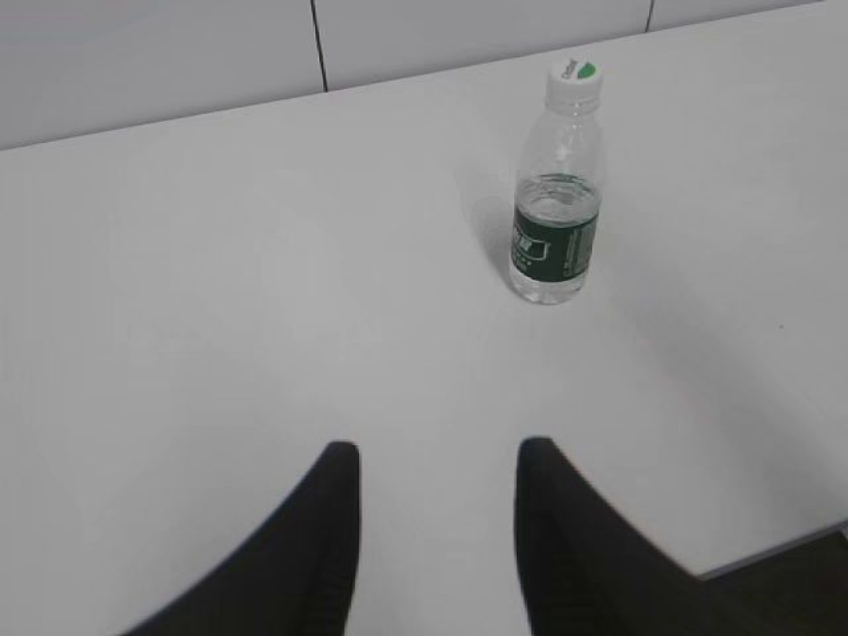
From the tips of the fingers, how far is it to the white cap?
Answer: 297 millimetres
